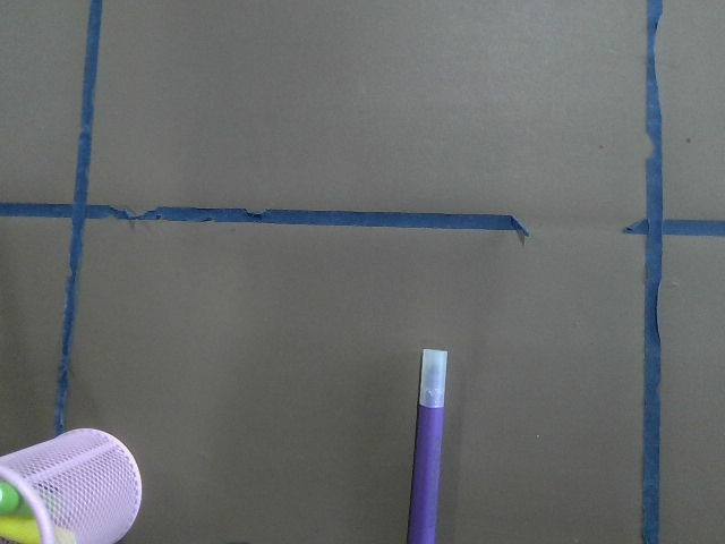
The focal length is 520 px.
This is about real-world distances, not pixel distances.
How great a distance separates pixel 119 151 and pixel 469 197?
25.4 centimetres

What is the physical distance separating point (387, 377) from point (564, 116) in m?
0.21

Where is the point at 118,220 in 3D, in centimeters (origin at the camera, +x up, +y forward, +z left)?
(3.6, 37.8, 17.7)

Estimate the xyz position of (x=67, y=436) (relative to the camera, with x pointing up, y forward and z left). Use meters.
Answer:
(-0.110, 0.346, 0.196)

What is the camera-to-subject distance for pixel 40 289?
38.0cm

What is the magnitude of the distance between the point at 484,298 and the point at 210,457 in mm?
214

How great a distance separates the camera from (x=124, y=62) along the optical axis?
1.271ft

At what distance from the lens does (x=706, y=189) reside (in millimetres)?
338

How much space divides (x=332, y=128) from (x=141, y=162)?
142 millimetres

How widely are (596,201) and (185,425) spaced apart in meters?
0.32

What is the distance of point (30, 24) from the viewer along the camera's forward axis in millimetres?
398

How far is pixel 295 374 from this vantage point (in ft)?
1.17

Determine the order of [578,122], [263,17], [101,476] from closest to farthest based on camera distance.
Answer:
[101,476] < [578,122] < [263,17]

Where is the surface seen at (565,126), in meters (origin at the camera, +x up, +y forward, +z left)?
(0.096, 0.350, -0.135)

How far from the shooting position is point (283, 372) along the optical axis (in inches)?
14.03

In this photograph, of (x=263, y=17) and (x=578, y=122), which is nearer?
(x=578, y=122)

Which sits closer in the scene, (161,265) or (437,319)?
(437,319)

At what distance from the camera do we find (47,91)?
39.2 cm

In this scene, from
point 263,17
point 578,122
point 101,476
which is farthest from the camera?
point 263,17

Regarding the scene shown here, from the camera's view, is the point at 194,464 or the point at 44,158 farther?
the point at 44,158

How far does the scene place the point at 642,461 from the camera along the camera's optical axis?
0.33m

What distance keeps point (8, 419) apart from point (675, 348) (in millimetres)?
458

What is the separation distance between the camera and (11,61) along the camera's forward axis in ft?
1.30
